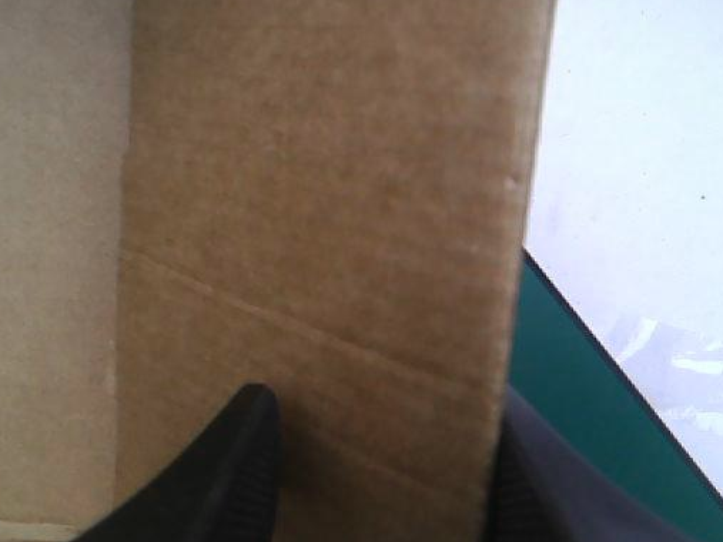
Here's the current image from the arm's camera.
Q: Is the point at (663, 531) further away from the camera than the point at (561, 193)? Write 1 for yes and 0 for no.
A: 0
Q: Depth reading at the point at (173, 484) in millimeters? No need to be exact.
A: The depth is 87 mm.
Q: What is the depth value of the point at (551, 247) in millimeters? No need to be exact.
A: 235 mm from the camera.
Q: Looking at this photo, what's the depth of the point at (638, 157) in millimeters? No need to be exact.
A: It's roughly 235 mm from the lens.
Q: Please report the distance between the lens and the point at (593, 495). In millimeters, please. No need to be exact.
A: Close to 84 mm.
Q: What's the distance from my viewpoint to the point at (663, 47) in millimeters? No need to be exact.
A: Around 230 mm.
